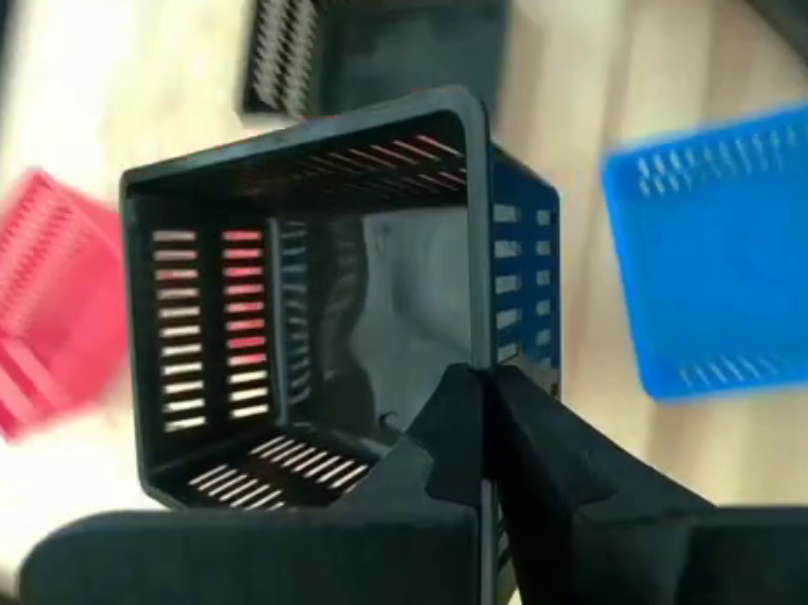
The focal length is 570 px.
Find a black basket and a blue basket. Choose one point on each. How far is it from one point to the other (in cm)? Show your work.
Black basket: pixel (362, 39), depth ≈ 36.1 cm
Blue basket: pixel (807, 217), depth ≈ 28.2 cm
Offset in the image plane ≈ 26.5 cm
Depth offset = 36.1 − 28.2 = 7.9 cm
Distance = √(offset in the image plane² + depth offset²) = √(26.5² + 7.9²) = 27.7 cm
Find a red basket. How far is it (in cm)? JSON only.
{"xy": [28, 331], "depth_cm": 43.6}
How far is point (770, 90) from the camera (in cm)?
28.9
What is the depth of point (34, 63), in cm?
45.0
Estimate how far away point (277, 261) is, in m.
0.221
